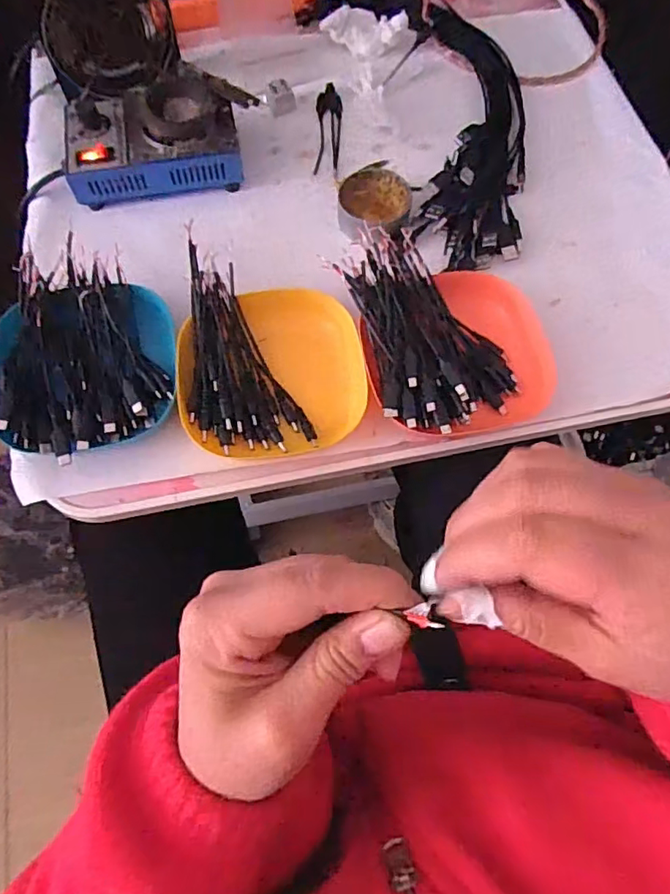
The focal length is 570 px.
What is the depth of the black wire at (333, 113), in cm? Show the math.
Edge pixels: (336, 90), (333, 176)
Real size ≈ 8.6 cm
Apparent size = sqrt((336 - 333)^2 + (176 - 90)^2) = 86 px
Depth = focal length * real size / apparent size = 570 * 8.6 / 86 = 57.0 cm
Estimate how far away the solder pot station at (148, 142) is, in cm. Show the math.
Edge pixels: (64, 152), (236, 128)
Real size ≈ 15.7 cm
Apparent size = sqrt((236 - 64)^2 + (152 - 128)^2) = 174 px
Depth = focal length * real size / apparent size = 570 * 15.7 / 174 = 51.4 cm
